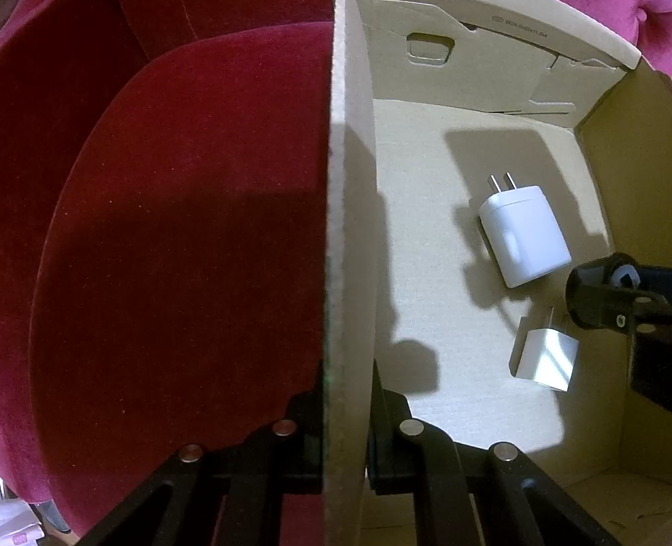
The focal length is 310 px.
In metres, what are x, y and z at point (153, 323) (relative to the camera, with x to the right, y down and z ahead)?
(-0.111, 0.029, 0.159)

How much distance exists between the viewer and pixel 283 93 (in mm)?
207

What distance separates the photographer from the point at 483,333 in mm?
153

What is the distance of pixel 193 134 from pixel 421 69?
0.567 ft

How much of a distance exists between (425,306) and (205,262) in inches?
5.04

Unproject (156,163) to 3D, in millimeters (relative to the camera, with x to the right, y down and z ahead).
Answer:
(-139, -86, 195)

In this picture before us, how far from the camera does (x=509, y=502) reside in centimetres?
4.4

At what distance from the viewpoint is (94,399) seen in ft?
0.478

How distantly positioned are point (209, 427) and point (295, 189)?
0.147 metres

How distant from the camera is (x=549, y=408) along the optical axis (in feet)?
0.451

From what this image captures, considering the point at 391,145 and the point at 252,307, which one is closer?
the point at 252,307

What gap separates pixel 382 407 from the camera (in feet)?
0.289

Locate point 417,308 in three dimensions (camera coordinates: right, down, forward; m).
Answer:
(0.044, 0.019, 0.158)

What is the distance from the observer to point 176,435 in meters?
0.140

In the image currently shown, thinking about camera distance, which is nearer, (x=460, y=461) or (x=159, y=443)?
(x=460, y=461)

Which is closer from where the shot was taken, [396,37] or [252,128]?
[396,37]

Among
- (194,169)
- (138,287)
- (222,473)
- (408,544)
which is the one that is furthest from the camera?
(194,169)

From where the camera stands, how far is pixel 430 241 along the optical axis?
0.549 feet

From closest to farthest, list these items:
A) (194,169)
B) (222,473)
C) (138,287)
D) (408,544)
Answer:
(222,473)
(408,544)
(138,287)
(194,169)

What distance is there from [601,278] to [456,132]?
13.9cm

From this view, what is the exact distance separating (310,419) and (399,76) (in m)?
0.206

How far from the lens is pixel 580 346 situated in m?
0.145

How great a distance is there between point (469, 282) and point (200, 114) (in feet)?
0.773
